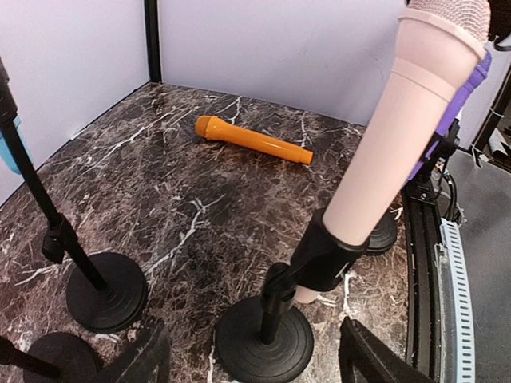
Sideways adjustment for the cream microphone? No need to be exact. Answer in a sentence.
In the left-right direction, the cream microphone is displaced from the claw by 3 in right.
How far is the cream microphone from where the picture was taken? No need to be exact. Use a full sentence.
The distance from the camera to the cream microphone comes out to 4 in.
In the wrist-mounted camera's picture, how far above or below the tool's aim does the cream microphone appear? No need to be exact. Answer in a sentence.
The TCP, moving up or down in the tool frame to center on the cream microphone, needs to go 5 in up.
